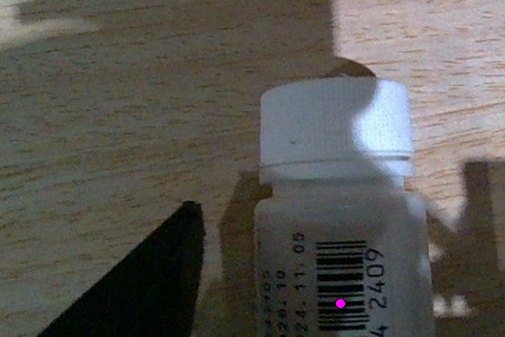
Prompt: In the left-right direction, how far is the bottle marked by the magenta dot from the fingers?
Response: 0.6 cm to the left.

